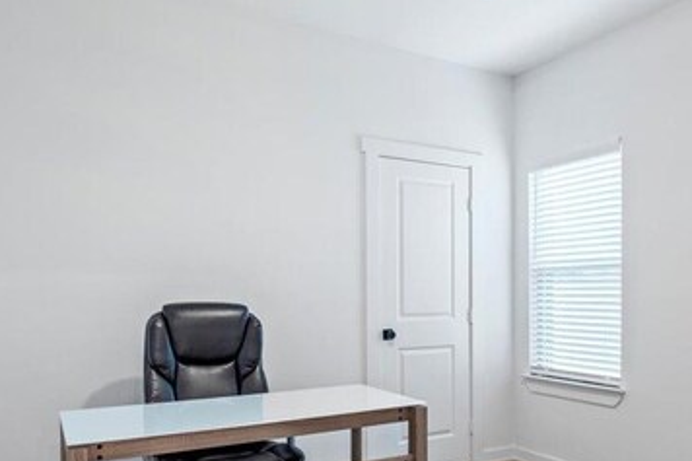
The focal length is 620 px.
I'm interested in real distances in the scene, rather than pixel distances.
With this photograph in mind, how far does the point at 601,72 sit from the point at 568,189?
2.42ft

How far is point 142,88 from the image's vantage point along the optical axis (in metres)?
3.37

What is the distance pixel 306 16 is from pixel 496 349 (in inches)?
97.4

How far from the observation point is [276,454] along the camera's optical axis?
2.54 m

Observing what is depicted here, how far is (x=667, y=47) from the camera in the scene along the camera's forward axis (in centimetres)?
336

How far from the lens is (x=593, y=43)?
12.6 feet

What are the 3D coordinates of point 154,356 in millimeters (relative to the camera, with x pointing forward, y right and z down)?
(2799, -831, 564)

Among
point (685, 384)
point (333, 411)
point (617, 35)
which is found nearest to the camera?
point (333, 411)

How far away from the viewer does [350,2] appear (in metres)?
3.50

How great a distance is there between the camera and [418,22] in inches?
146

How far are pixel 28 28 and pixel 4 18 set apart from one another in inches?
3.7

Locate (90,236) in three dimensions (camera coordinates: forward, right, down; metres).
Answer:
(3.20, -1.23, 0.04)

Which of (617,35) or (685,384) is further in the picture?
(617,35)

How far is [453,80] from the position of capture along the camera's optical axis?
4.28 metres

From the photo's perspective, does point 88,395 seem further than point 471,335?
No

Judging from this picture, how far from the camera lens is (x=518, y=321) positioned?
14.1ft

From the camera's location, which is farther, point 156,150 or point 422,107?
point 422,107

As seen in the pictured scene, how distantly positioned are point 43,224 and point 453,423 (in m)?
2.67

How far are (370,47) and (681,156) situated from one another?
195 cm

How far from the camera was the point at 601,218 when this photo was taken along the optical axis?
3.72 m

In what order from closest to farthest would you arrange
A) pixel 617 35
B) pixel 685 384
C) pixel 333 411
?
pixel 333 411
pixel 685 384
pixel 617 35

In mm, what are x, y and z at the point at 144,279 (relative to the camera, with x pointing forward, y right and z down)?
(3287, -1010, 260)

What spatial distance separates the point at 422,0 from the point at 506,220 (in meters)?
1.67
